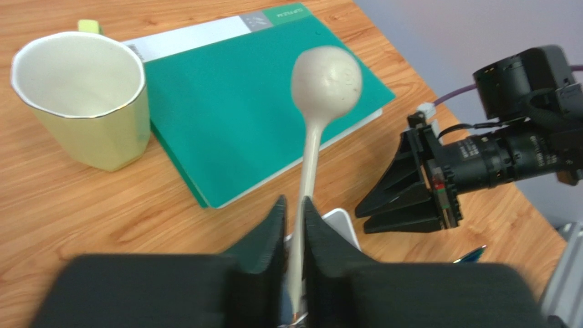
depth of point <378, 64> (inches): 21
foreground pick, point <248, 135> vs point <500, 38>: point <248, 135>
farthest of point <450, 108> and point <111, 76>: point <450, 108>
point <273, 188> distance from lens (inches): 14
